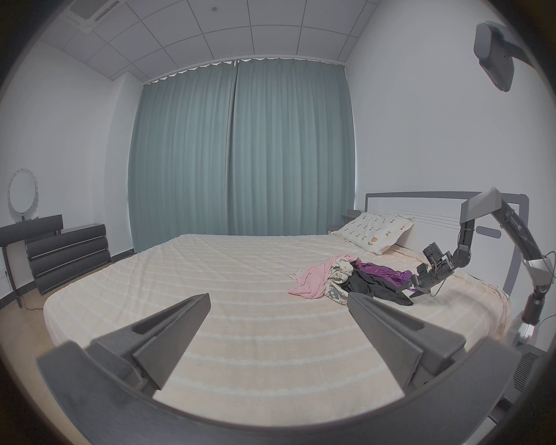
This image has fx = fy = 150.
[request] From this vantage point, how far off is the point at (204, 128)?
[reply] 5.4 feet
[request] camera to the point at (225, 249) distance pls
[reply] 3.5 feet
[request] Is the point at (375, 244) nearer the camera than the point at (161, 128), or is it the reverse?
[reply] The point at (375, 244)
[request] Need to know if the point at (269, 282) is further from the camera than the point at (259, 188).
[reply] No
[request] Give the 3D distance separating the point at (375, 244) and the point at (259, 188).
[reply] 4.5 feet
[request] The point at (158, 129) is how far from the camera?
[reply] 5.3 feet
[request] How far is the point at (204, 128) located from the point at (225, 249)?
[reply] 5.4 feet
